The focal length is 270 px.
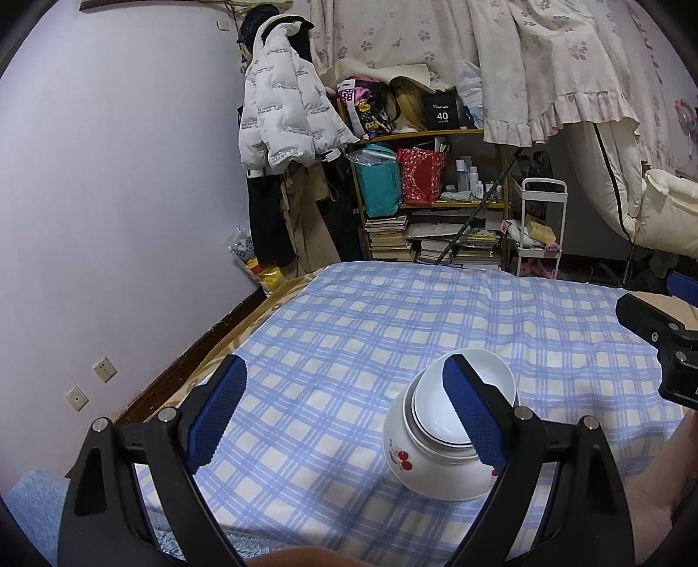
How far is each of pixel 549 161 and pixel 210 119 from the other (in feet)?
4.935

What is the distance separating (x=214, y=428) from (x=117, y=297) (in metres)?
1.152

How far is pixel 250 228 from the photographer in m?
1.210

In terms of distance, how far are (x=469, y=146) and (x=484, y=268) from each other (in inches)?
23.77

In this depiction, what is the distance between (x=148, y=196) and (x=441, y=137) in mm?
1273

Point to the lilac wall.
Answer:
(109, 196)

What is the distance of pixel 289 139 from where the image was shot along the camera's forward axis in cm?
82.7

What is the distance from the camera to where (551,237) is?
0.797m

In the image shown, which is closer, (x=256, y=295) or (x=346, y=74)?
(x=346, y=74)

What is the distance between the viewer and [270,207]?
3.755 feet

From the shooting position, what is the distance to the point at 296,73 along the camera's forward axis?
856 mm

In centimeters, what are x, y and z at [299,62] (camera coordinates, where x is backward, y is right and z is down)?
(-87.8, -20.4, -97.9)

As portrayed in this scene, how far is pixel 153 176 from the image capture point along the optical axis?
880 mm

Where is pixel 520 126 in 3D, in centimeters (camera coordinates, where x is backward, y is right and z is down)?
(-71.5, 64.8, -58.2)

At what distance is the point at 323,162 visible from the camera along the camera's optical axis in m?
1.220

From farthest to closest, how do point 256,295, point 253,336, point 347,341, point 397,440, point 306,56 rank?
1. point 256,295
2. point 306,56
3. point 253,336
4. point 347,341
5. point 397,440

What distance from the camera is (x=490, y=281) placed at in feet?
1.797

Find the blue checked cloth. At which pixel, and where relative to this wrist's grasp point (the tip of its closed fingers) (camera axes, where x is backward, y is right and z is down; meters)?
(371, 332), offset (-0.350, 0.047, 0.053)

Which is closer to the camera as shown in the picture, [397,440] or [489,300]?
[397,440]
